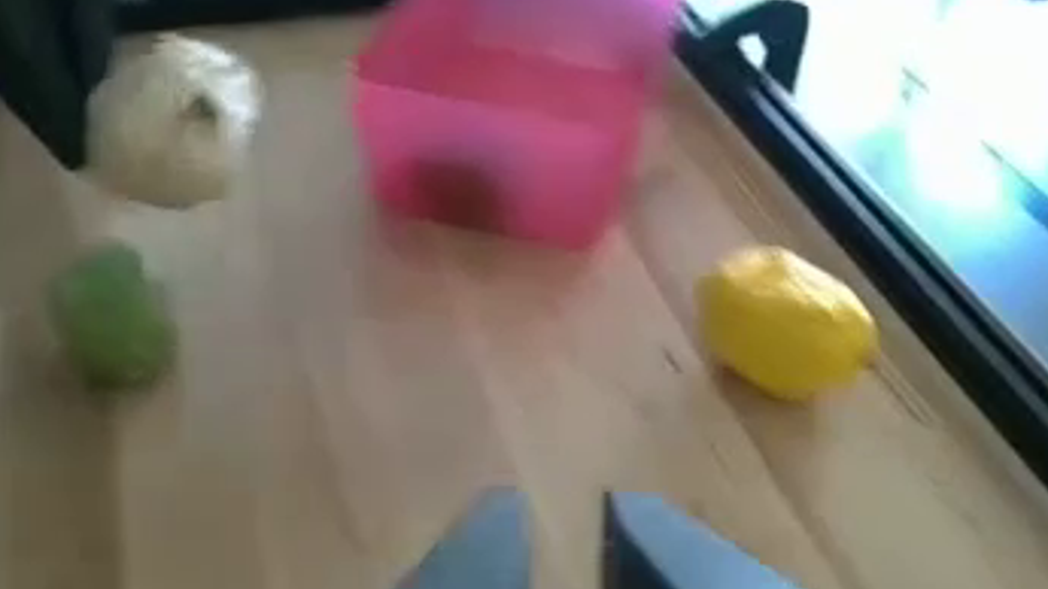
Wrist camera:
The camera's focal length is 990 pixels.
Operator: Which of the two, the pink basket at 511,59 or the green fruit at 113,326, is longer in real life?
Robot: The pink basket.
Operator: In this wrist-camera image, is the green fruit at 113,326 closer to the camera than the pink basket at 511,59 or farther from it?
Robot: Closer.
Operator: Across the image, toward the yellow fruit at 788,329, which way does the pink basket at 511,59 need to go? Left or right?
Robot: Right.
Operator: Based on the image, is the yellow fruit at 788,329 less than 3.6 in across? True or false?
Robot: True.
